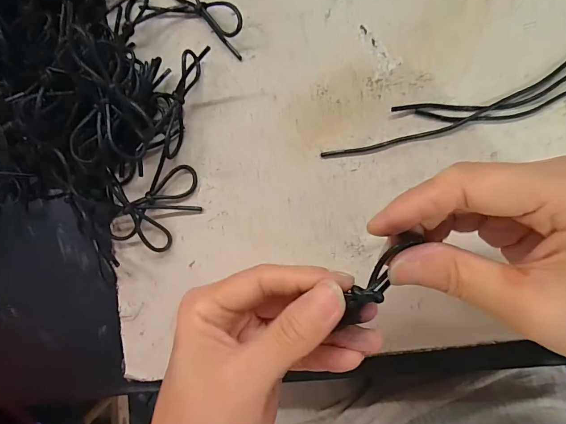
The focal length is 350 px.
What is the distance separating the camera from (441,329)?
221 mm

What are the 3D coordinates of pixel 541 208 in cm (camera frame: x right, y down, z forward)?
(8.8, -0.1, 12.2)

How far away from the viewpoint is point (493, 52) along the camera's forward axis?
0.230 m

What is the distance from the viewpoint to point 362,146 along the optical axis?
23.2cm

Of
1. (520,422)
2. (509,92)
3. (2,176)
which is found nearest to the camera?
(509,92)

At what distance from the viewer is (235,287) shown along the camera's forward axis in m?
0.162

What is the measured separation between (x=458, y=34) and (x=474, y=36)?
0.40 inches

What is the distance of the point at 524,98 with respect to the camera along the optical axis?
0.731 feet

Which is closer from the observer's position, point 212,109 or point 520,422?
point 212,109

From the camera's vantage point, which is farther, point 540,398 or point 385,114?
point 540,398

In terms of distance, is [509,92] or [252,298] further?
[509,92]

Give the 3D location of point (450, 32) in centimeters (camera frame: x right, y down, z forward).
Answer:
(11.1, -11.9, 23.4)

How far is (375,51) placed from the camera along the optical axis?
0.236 meters

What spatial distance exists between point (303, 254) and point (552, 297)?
134 mm

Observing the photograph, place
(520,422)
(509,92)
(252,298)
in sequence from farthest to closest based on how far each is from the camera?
(520,422)
(509,92)
(252,298)

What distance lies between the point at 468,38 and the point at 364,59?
68 millimetres

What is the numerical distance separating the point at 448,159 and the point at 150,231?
20.4 cm

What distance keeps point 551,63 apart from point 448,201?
166 millimetres

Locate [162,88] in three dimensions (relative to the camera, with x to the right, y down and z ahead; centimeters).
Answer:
(-8.7, -8.8, 24.8)

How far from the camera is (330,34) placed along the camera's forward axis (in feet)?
0.790

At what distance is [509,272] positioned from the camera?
0.446 feet

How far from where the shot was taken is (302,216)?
0.766 feet

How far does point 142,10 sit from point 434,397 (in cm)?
40.3
